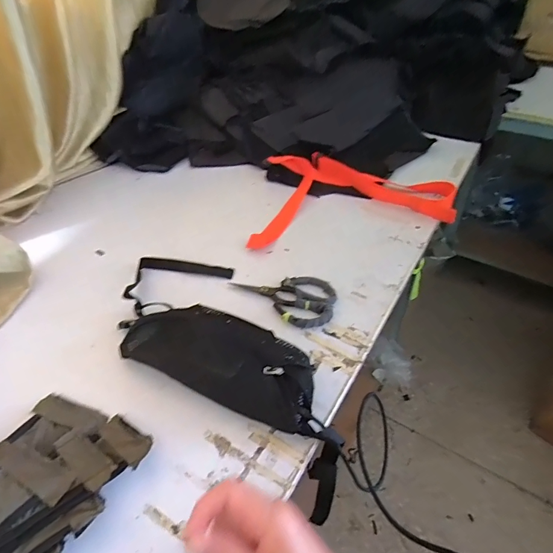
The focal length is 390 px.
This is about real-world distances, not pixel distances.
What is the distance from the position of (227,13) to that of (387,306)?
0.941 metres

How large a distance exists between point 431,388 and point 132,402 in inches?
45.18

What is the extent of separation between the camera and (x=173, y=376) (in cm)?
53.3

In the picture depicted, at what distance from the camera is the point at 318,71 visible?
3.358 ft

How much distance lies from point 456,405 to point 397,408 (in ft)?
0.699

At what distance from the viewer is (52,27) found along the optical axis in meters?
0.801

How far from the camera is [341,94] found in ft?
3.159

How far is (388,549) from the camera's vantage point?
1.022m

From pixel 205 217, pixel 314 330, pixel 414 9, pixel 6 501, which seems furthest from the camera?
pixel 414 9

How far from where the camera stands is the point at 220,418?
509 mm

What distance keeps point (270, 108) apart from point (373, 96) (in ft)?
0.905

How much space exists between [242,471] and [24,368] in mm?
348

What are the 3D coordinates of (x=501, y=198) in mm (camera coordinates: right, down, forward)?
(943, -327, 1639)

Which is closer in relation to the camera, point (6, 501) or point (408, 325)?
point (6, 501)

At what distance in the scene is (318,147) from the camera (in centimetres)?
93.8

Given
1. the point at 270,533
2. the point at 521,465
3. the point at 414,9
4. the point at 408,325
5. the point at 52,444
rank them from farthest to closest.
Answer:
the point at 408,325, the point at 521,465, the point at 414,9, the point at 52,444, the point at 270,533

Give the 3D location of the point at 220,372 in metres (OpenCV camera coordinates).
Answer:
(-0.072, 0.123, 0.502)

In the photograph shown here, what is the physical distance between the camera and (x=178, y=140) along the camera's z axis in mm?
1009

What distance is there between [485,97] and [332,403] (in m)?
0.918

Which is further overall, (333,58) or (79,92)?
(333,58)

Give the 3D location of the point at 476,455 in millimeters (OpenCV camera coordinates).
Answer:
(601, 540, 1177)

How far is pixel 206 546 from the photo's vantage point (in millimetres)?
276
